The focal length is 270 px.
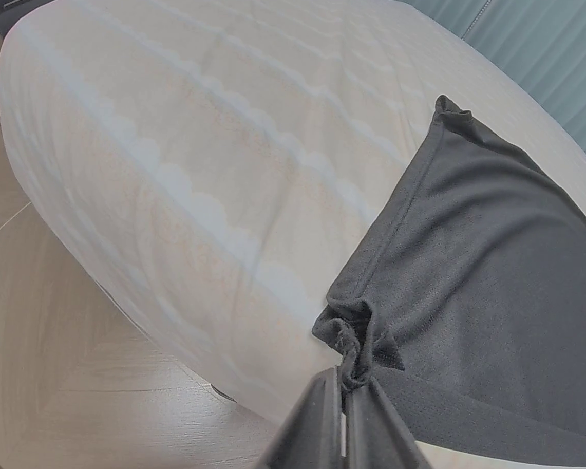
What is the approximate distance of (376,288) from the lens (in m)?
0.138

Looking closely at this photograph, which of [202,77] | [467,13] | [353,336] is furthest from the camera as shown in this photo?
[467,13]

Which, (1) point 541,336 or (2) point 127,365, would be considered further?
(2) point 127,365

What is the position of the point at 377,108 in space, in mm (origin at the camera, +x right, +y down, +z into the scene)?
(81, -127, 242)

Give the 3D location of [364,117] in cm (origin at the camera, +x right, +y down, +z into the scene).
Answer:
(6.2, -10.7, 22.5)

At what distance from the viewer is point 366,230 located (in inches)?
6.20

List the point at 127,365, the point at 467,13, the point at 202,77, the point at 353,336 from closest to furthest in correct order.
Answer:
1. the point at 353,336
2. the point at 202,77
3. the point at 127,365
4. the point at 467,13

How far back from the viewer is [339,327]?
11.7 centimetres

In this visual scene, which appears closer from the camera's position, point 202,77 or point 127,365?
point 202,77

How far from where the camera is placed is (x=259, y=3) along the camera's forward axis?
335 millimetres

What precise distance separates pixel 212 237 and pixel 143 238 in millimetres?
46

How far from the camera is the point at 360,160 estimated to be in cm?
19.1

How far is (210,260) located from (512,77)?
5.693ft

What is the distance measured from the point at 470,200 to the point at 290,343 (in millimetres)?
185

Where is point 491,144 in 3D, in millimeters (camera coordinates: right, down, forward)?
(231, -110, 252)

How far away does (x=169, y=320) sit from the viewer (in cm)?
17.5

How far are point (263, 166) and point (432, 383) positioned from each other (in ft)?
0.523

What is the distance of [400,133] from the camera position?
0.753 feet

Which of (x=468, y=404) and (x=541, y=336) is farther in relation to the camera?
(x=541, y=336)

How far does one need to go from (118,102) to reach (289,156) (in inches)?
5.08

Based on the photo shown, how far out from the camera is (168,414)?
0.410m

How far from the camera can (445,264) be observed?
0.516 ft

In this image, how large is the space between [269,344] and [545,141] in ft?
2.503
